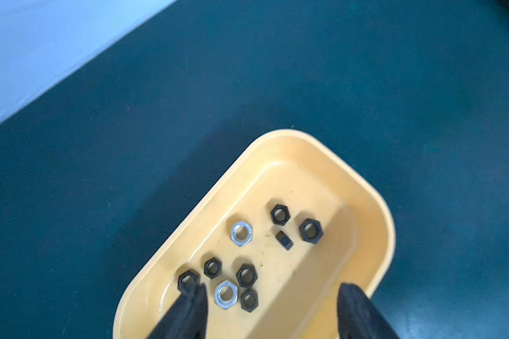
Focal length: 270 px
If the arm was aimed at the silver nut at pixel (225,293) but stopped at the black nut at pixel (310,227), on which side of its target did it miss, right or left?
a: left
b: right
b
Which way, right or left in the image, would the silver nut at pixel (225,293) be shoved if the black nut at pixel (310,227) were pushed straight into it?
a: left
b: right
a
If the photo were flipped upside down, which of the silver nut at pixel (225,293) or the black nut at pixel (310,227) would end up nearer the bottom edge?
a: the silver nut
b: the black nut
b
